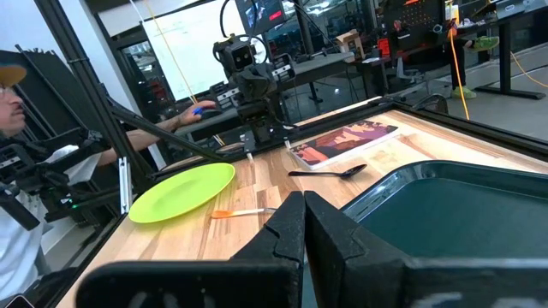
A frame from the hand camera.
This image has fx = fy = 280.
In the wrist view, how should the gripper be shifted to sit in line with the tray near (448, 209) in cm?
Answer: 20.2 centimeters to the right and 12.9 centimeters down to line up with the tray near (448, 209).
If the hand keeps moving straight where it points, how far until the fingertips are level with the tray near (448, 209) in cm?
Answer: 20.8 centimeters or so.
For the next grasp on the dark spoon near (345, 174), shift left or shift right?
Answer: That's right.
